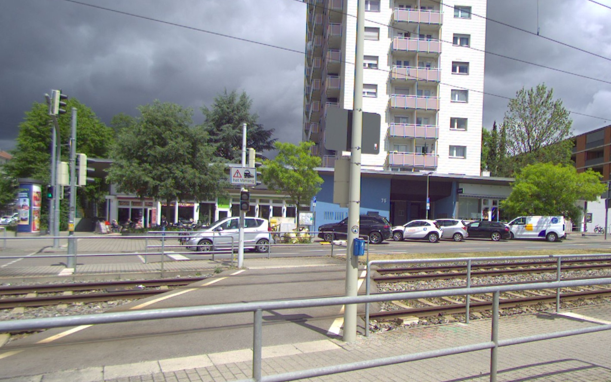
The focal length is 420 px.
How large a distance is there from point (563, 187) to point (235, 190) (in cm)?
2824

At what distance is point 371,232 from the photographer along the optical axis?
26.4 metres

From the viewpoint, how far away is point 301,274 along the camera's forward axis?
1076 cm

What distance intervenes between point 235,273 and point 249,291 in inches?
118

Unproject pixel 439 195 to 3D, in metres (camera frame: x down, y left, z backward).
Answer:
(0.46, -13.23, -41.46)

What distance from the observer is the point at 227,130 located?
5905 centimetres

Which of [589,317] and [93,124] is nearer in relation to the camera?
[589,317]

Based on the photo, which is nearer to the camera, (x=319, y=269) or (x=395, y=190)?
(x=319, y=269)

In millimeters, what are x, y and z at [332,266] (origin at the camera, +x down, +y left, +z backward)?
(2163, -816, -12455)

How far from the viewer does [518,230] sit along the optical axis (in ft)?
108

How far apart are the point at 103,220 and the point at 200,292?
33.0 m

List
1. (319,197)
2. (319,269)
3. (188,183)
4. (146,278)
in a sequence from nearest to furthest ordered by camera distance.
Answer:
1. (146,278)
2. (319,269)
3. (188,183)
4. (319,197)

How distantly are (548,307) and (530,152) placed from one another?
56078 millimetres

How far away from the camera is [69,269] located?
35.6 ft

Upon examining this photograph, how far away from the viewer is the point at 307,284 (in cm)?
910

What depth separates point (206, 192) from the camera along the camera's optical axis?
31.5 metres

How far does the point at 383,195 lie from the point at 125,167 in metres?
22.1

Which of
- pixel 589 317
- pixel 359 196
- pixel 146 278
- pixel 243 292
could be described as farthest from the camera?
pixel 146 278

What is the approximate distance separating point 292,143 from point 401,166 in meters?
21.5

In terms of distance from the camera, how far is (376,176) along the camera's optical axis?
1544 inches

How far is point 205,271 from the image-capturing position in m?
11.6

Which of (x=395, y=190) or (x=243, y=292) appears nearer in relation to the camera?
(x=243, y=292)

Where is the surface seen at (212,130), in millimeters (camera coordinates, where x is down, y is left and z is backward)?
(-8084, 12937, -60604)
